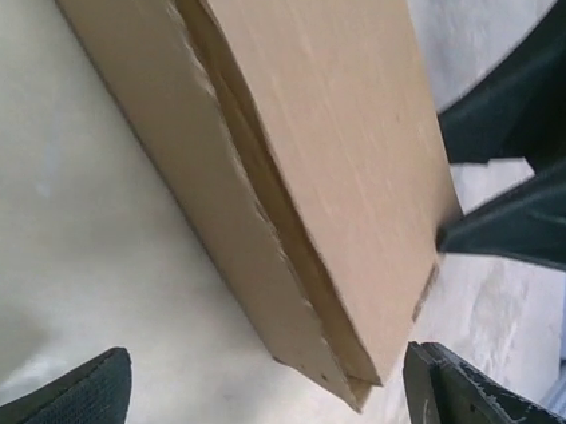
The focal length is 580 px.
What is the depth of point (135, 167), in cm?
17.2
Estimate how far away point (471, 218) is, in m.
0.23
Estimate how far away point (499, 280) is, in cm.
47.1
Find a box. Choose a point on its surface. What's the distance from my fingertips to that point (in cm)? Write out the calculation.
Where the fingertips would meet: at (276, 352), depth: about 14.8 cm
Box: at (245, 28), depth: about 13.2 cm
Ahead = object depth - fingertip depth = 13.2 - 14.8 = -1.6 cm
Right of the fingertips: about -0.6 cm
Down from the fingertips: about -7.7 cm
Total distance = sqrt(ahead^2 + right^2 + down^2) = sqrt((-1.6)^2 + (-0.6)^2 + (-7.7)^2) = 7.9 cm
